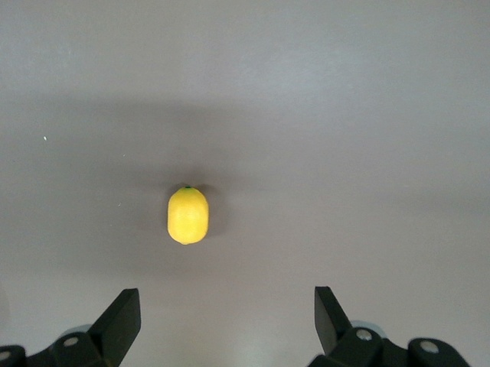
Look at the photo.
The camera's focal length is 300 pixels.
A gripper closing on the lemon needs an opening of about 5.7cm.
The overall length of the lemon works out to 8.2cm.
